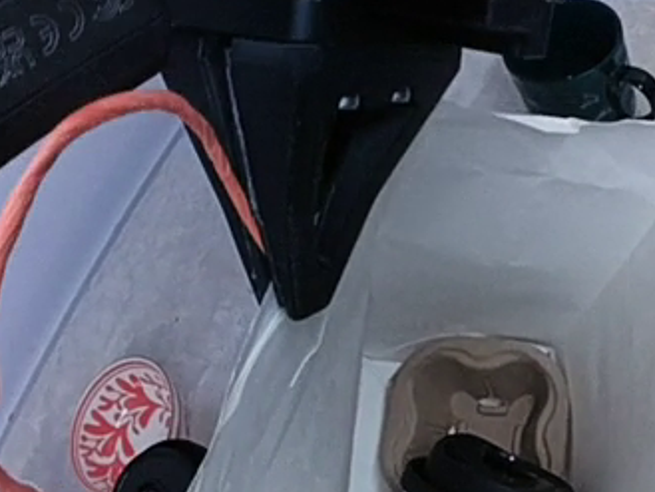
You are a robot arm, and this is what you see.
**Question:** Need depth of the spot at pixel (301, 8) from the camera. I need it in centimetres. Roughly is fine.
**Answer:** approx. 13 centimetres

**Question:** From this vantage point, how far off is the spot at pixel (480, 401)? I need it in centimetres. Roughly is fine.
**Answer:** approx. 38 centimetres

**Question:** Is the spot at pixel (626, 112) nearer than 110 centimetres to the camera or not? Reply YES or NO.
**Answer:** YES

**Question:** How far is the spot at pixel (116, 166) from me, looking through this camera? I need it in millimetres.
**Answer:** approx. 762 millimetres

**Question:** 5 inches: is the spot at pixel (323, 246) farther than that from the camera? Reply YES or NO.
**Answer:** YES

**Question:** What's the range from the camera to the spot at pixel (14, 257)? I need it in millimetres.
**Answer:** approx. 686 millimetres

